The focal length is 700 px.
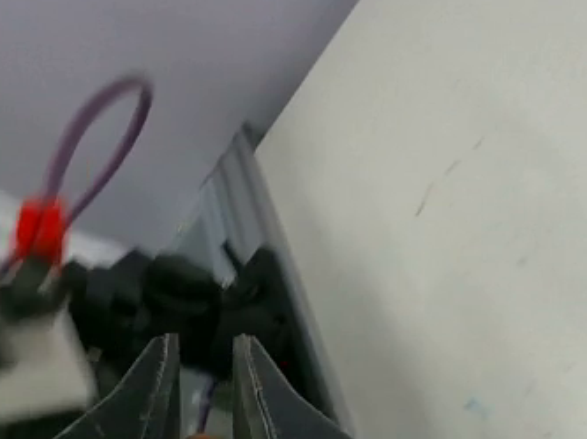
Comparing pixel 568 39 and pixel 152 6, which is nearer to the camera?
pixel 568 39

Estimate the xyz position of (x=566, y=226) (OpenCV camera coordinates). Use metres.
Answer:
(0.135, 0.004, 0.363)

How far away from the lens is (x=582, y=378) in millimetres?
323

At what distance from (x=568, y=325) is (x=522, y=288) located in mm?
36

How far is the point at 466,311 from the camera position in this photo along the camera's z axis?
39.4cm

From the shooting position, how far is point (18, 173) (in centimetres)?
72.3

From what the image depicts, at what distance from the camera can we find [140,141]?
28.85 inches

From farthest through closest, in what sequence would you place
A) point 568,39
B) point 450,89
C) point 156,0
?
point 156,0
point 450,89
point 568,39

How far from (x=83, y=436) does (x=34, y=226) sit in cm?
13.9

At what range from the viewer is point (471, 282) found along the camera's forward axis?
401 millimetres

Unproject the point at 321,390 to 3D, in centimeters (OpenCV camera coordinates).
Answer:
(1.7, 11.2, 45.6)

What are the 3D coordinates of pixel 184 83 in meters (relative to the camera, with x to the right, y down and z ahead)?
(-0.113, -0.139, 0.705)

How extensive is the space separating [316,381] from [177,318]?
0.337 ft

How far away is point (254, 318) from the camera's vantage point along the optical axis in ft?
1.62

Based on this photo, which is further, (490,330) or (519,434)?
(490,330)

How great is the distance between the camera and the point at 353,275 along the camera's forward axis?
1.617 feet

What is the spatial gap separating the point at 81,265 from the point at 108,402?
0.30 meters

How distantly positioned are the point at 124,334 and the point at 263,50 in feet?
1.37

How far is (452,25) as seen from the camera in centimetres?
51.1

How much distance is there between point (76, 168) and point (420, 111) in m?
0.40

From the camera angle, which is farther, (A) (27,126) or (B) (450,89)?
(A) (27,126)

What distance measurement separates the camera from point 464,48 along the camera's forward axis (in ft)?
1.60

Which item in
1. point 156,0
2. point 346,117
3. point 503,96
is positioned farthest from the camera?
point 156,0
